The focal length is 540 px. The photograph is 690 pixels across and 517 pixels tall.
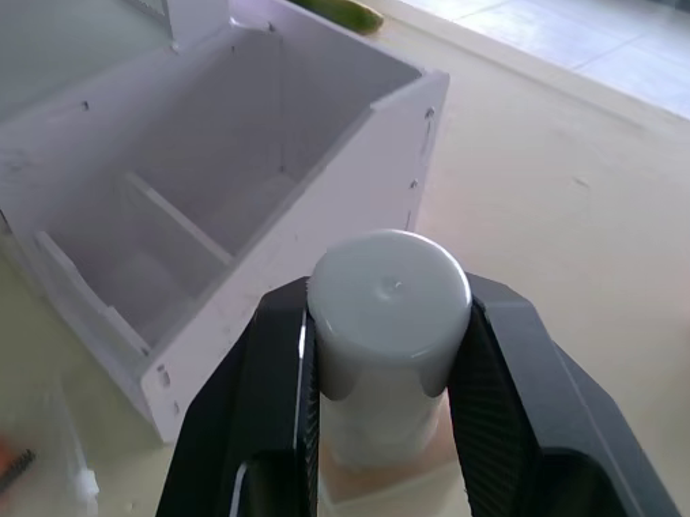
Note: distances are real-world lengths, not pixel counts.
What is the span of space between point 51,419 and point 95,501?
2.02 inches

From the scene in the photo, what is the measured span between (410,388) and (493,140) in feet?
1.348

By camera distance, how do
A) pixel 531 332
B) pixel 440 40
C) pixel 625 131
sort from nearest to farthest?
pixel 531 332
pixel 625 131
pixel 440 40

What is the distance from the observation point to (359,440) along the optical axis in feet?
0.318

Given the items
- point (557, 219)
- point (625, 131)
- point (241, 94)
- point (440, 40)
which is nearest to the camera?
point (241, 94)

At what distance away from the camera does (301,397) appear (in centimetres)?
6.6

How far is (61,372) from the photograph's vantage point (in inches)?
11.09

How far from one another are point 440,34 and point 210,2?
38.1 cm

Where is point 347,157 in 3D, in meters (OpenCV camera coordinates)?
(0.001, -0.045, 0.237)

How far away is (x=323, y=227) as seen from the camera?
253mm

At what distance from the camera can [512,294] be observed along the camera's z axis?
0.276ft

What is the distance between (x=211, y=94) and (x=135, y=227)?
90 millimetres

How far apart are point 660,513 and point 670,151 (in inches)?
19.34

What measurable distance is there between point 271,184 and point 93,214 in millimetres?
124

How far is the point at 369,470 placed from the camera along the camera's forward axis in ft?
0.345

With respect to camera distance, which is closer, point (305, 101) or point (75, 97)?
point (75, 97)

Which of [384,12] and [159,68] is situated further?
[384,12]

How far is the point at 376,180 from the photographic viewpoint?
0.268 metres

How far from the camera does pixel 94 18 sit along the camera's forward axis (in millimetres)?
305

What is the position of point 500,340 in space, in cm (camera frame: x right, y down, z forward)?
(2.1, 1.1, 7.3)

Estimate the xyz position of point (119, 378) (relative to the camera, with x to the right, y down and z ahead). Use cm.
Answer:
(-11.4, 6.1, 26.6)

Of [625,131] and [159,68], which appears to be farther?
[625,131]

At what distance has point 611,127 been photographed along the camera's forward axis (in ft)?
1.585
